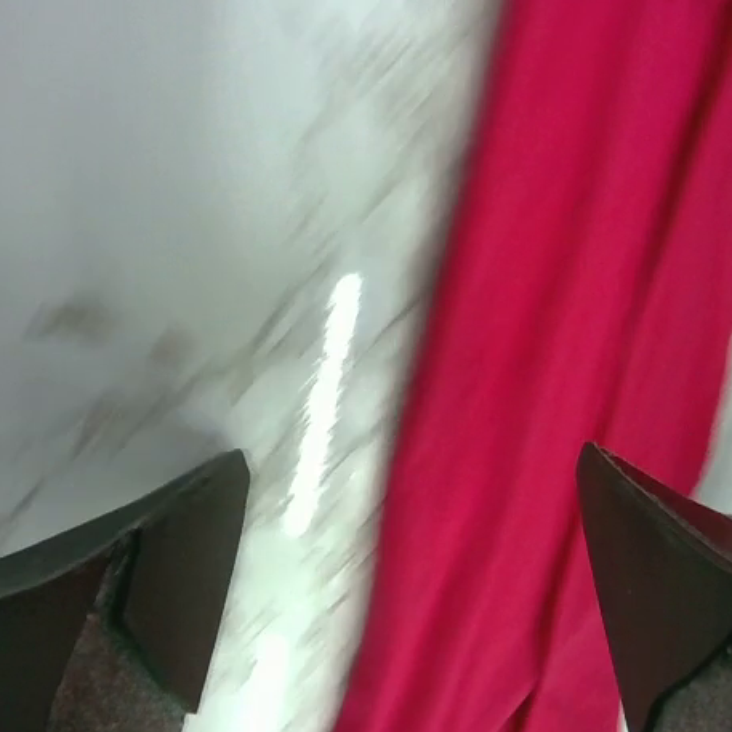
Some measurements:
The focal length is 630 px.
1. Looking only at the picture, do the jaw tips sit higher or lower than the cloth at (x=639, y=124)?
Lower.
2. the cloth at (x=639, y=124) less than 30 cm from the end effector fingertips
Yes.
